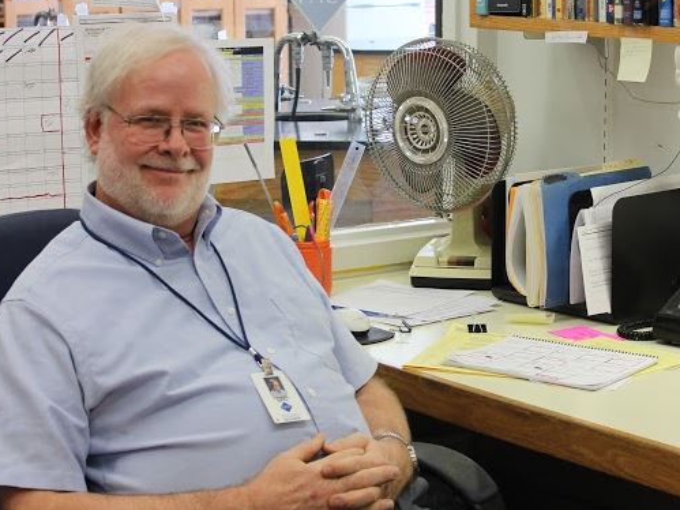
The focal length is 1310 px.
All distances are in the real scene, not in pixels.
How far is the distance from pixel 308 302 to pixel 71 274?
0.39 metres

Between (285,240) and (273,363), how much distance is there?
11.1 inches

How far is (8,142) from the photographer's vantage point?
2399 mm

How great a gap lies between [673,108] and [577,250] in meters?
0.51

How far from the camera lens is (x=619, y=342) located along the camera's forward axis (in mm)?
2325

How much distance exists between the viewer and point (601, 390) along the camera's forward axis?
205cm

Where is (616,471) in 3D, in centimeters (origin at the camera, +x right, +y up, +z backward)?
(39, -31, -186)

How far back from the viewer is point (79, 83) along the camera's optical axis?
246 centimetres

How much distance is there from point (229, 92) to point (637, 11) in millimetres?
861

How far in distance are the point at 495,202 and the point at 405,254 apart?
0.45m

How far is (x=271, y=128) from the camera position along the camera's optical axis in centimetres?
276

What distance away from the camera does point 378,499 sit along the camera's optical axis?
1.76 metres

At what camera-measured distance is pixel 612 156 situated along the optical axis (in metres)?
2.99

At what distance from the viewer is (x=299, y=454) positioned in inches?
68.6

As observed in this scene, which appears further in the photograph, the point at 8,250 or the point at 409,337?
the point at 409,337

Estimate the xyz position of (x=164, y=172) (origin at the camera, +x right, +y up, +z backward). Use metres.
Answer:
(-0.25, 0.12, -1.87)

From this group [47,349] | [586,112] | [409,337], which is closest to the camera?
[47,349]

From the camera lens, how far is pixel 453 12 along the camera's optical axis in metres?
3.16

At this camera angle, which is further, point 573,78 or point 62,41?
point 573,78

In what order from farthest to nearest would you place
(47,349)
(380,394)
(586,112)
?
(586,112) → (380,394) → (47,349)

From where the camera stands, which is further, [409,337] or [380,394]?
[409,337]

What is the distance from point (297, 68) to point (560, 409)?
123cm

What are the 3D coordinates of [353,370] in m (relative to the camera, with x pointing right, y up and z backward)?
(0.02, -0.18, -2.03)
